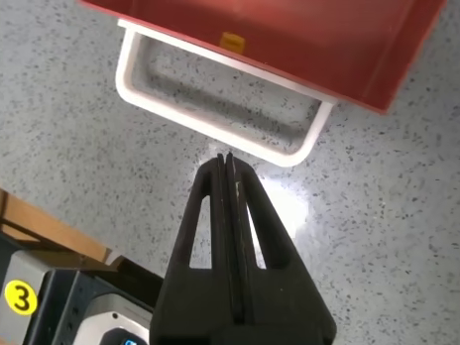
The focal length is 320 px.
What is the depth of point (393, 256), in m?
0.251
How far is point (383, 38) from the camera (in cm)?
21.3
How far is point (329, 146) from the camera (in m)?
0.243
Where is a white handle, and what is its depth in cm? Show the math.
Position in the image: (219, 132)
Endpoints: (119, 57), (317, 136)
Span in pixels = √((317 - 119)² + (136 - 57)²) = 213 px
Real span ≈ 14.9 cm
Distance from the camera = focal length · real span / span in pixels = 320 · 14.9 / 213 = 22.4 cm
